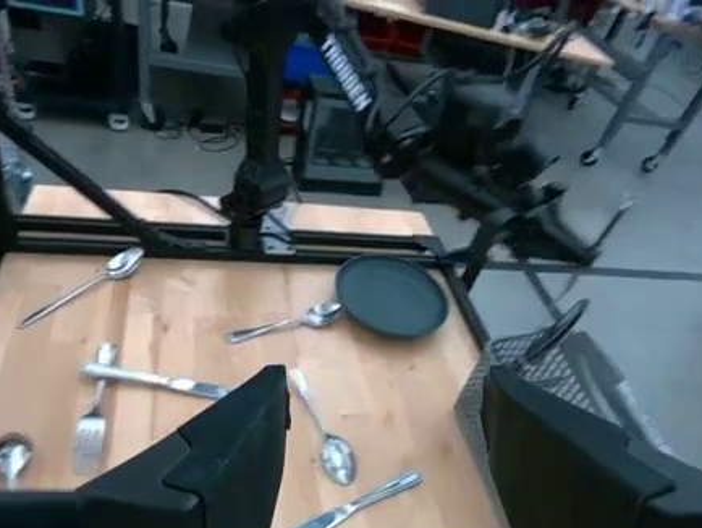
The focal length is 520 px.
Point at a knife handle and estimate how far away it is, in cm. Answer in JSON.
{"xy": [408, 478], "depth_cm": 64.2}
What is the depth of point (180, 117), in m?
2.904
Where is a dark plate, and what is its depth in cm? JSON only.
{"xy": [390, 293], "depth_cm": 87.7}
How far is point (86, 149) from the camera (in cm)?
250.2
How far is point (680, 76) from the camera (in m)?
4.259
